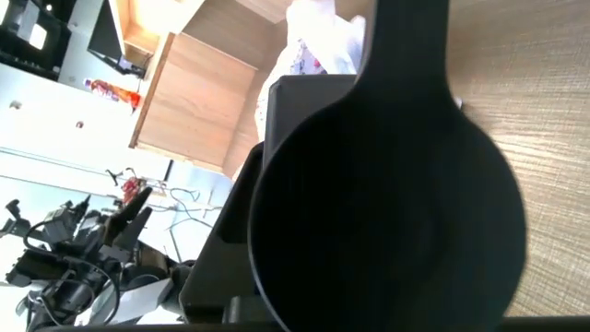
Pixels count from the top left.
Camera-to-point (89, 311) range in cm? About 48.0 cm.
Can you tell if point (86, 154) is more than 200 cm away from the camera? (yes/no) yes
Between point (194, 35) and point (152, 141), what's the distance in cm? The distance is about 30.4 cm.
